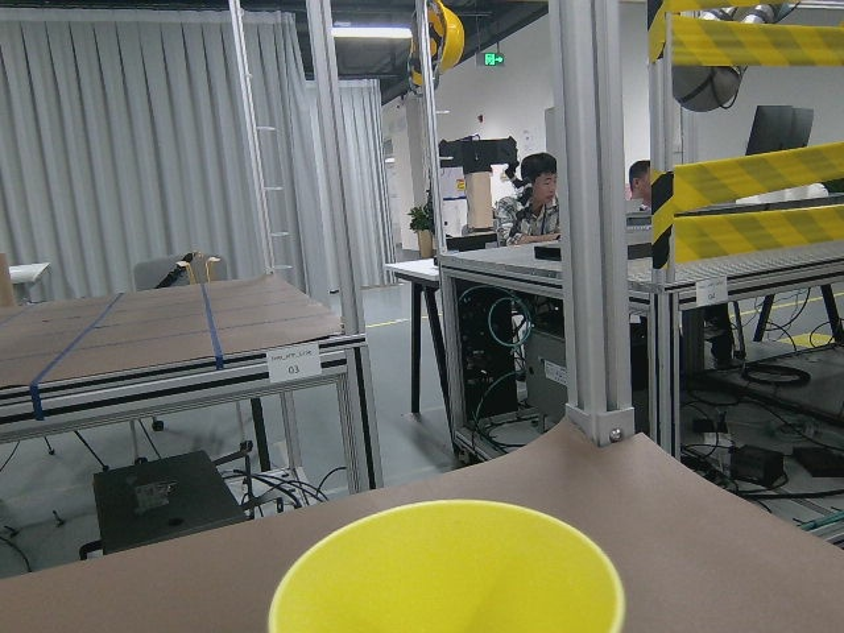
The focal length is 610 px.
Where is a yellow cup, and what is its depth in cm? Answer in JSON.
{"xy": [435, 566], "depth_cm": 18.2}
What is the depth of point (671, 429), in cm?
124.8
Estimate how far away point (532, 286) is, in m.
1.648
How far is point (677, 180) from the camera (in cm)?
119.7
